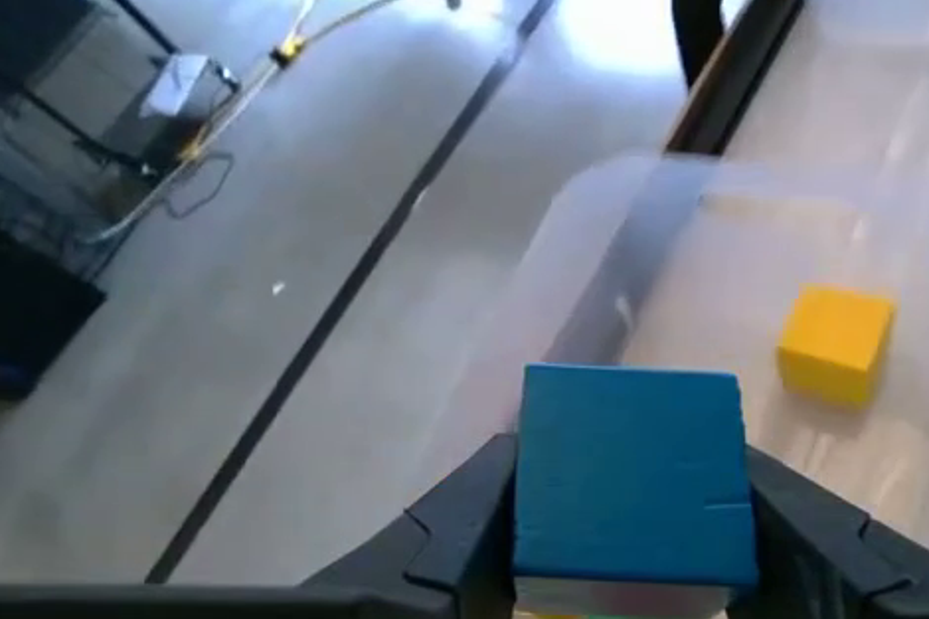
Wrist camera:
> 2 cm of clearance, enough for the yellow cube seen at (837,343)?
no
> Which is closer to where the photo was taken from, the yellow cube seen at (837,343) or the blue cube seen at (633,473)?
blue cube
